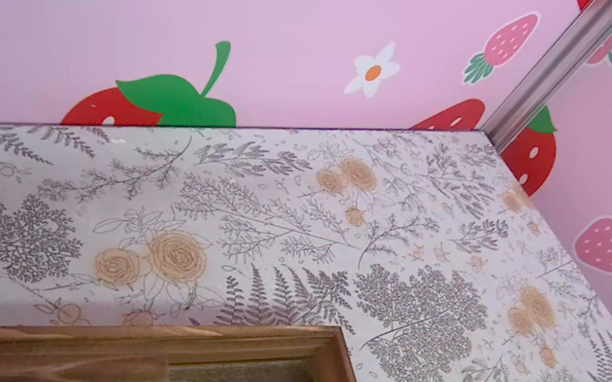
<question>Measure the straight-line distance from the spot at (185, 66) to the spot at (420, 231). Measure in centimeters. No need to be exact. Number only.</question>
<answer>25</answer>
<question>Measure the straight-line distance from the spot at (445, 329) to the spot at (610, 189). Measure in centimeters. No need to be exact. Number only.</question>
<answer>32</answer>
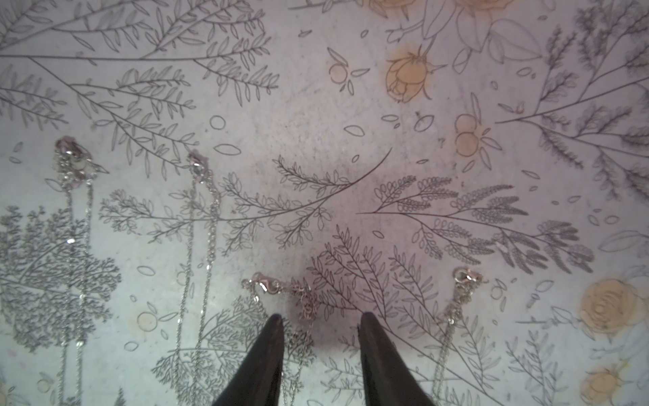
<question>Measure the straight-line distance from the spot at (522, 248) to the spot at (245, 386). Measure in centimeters. No need to be exact. Number only.</question>
<answer>12</answer>
<question>Measure the straight-line distance from the spot at (101, 358) to the spot at (361, 167). Measure in centimeters. No need to be exact. Number only.</question>
<answer>14</answer>
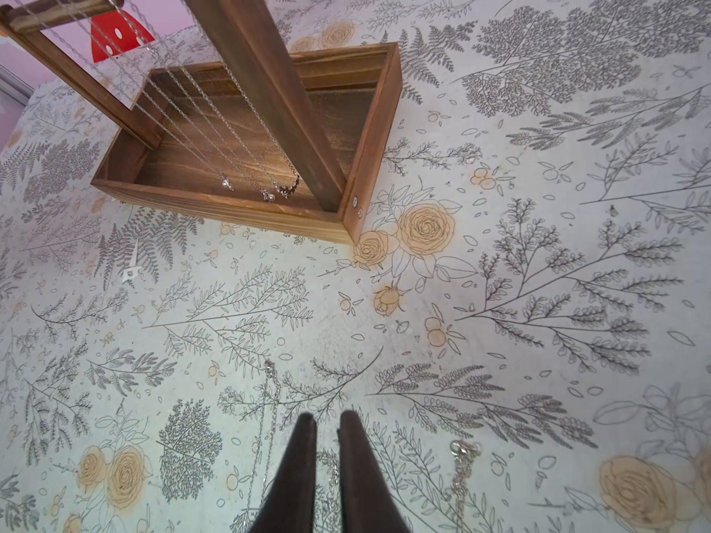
<question>Measure the straight-line distance from the spot at (672, 380) to the spot at (471, 243). Measure in centimeters. No need to be exact. Number only.</question>
<answer>10</answer>
<question>Measure the straight-line distance from the spot at (280, 241) to the spot at (265, 378). Measure in centimeters. No need to be exact. Number only.</question>
<answer>10</answer>
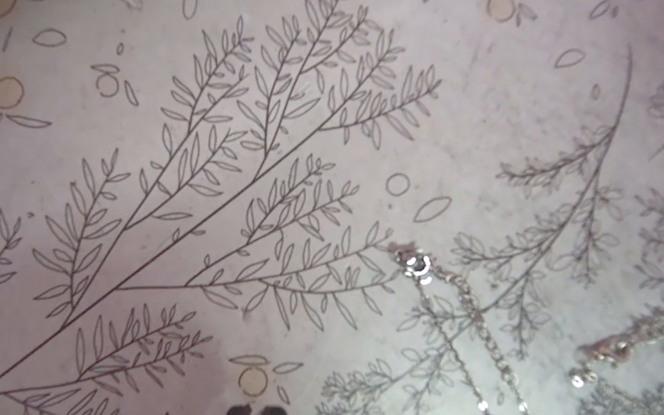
<question>Measure the straight-line distance from the spot at (243, 166) to the round clasp @ (418, 265). Measure in centimeters. No need to be exact. Number only.</question>
<answer>5</answer>
<question>Measure the straight-line distance from the spot at (111, 153) to the spot at (267, 111). Measure in centimeters. No need to be exact. Number only.</question>
<answer>4</answer>
